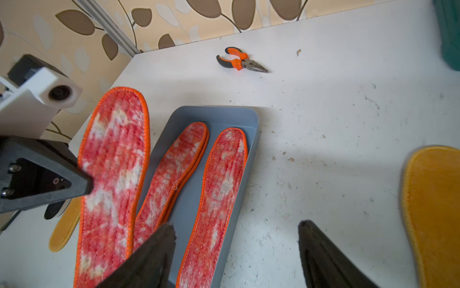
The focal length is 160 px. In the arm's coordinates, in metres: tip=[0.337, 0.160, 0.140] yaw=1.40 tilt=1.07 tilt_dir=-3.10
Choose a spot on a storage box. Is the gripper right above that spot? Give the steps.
Storage box: at (219, 116)
Where the gripper would land: (272, 242)
Offset right in the image ≈ -0.071 m
Offset up in the image ≈ 0.189 m
Image right, in the arm's axes = (cos(yaw), sin(yaw)) = (cos(1.40), sin(1.40)) = (0.170, 0.985)
Image up, in the arm's axes = (-sin(yaw), cos(yaw)) = (-0.985, 0.170)
Move = offset right · image right + offset up · image up = -0.071 · (0.170, 0.985) + 0.189 · (-0.985, 0.170) = (-0.198, -0.038) m
New position = tip + move = (0.337, 0.160) + (-0.198, -0.038) = (0.139, 0.122) m
Distance to move = √((-0.198)² + (-0.038)²) = 0.202 m
Lined up (within 0.02 m)? 0.202 ≥ 0.02, so no
